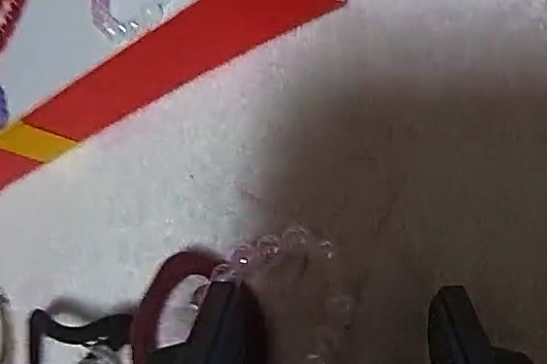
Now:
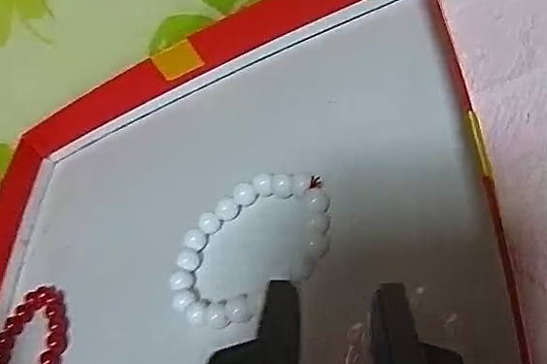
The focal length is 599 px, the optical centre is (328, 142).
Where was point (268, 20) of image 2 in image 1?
out of view
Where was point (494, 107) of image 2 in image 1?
out of view
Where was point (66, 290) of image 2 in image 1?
out of view
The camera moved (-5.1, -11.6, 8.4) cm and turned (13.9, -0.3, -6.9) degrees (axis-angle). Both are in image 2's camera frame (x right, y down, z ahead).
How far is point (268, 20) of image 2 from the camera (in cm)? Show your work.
In image 1: out of view, so can't triangulate
Estimated depth ~ 29.2 cm
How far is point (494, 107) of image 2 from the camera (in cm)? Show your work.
In image 1: out of view, so can't triangulate
Estimated depth ~ 22.0 cm
